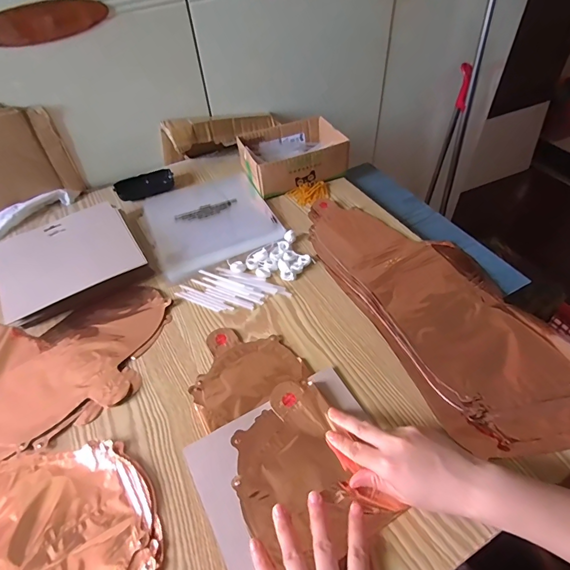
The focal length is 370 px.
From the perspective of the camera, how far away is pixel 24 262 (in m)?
0.570

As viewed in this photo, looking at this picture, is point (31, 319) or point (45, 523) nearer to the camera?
point (45, 523)

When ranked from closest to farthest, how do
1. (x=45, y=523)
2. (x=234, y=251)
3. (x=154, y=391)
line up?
(x=45, y=523)
(x=154, y=391)
(x=234, y=251)

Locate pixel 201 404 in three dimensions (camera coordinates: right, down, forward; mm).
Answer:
(-99, 141, 441)

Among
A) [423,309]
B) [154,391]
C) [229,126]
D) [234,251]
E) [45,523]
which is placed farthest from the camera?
[229,126]

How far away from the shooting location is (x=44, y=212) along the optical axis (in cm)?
71.7

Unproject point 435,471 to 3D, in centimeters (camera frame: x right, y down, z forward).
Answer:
(13.4, 16.6, 33.3)

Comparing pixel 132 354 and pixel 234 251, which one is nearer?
pixel 132 354

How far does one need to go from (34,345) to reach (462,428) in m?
0.554

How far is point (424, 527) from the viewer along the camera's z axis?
0.352m

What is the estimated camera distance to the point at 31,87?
625 mm

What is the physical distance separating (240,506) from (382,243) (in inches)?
16.62

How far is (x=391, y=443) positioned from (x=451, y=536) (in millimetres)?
97

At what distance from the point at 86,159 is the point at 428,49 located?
0.926 metres

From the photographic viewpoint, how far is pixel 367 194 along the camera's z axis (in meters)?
0.717

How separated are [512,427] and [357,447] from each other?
0.578ft

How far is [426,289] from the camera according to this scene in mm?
541

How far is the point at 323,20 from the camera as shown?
78.7cm

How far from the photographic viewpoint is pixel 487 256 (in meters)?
0.605

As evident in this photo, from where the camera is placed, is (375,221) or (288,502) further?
(375,221)

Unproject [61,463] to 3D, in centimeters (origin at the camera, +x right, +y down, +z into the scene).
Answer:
(-24.2, 19.3, 40.5)

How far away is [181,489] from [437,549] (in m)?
0.251

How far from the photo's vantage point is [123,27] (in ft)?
2.091
